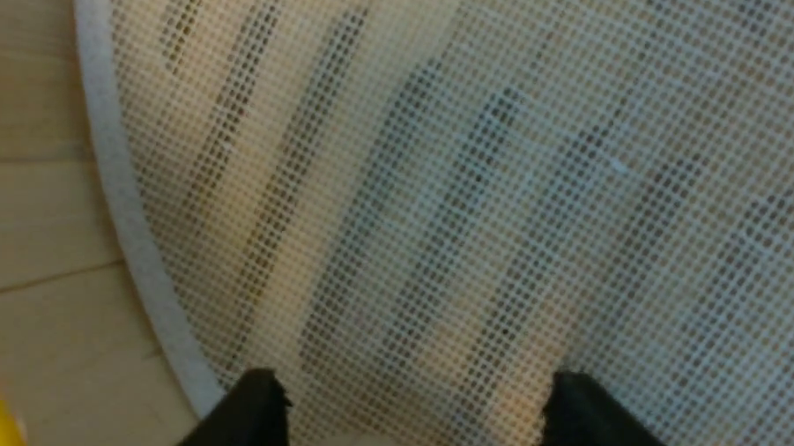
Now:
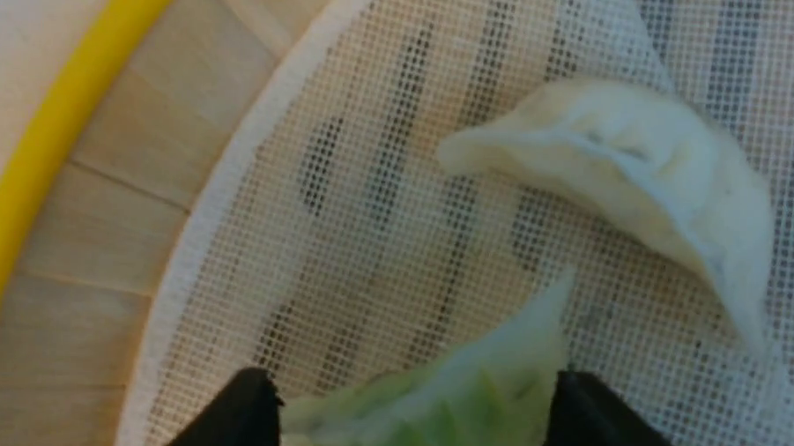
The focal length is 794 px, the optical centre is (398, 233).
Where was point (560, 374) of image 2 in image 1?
on the gripper
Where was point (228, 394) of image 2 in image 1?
on the gripper
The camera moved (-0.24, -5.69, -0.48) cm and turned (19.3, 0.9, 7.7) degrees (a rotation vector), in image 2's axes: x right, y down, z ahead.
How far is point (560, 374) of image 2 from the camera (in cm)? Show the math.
Same point in image 1: it moves with the camera, so can't triangulate
Depth by eye ≈ 11.5 cm
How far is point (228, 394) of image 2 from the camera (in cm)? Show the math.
Same point in image 1: it moves with the camera, so can't triangulate
Depth by eye ≈ 10.5 cm
